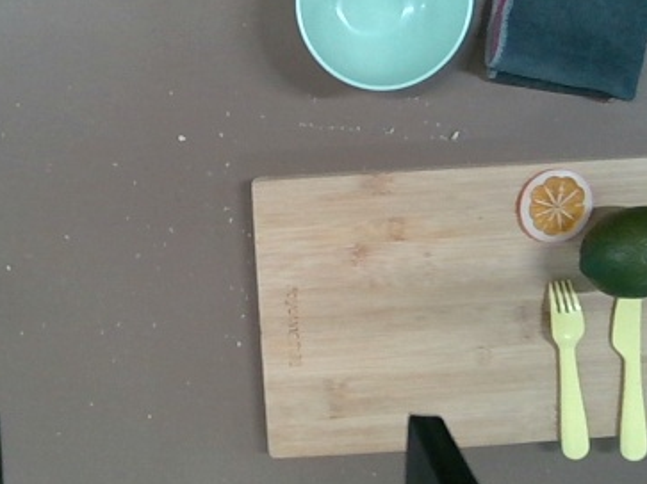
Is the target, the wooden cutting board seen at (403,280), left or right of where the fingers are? right
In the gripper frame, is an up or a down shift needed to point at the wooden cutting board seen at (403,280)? down
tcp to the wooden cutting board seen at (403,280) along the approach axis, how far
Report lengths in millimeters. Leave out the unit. 372
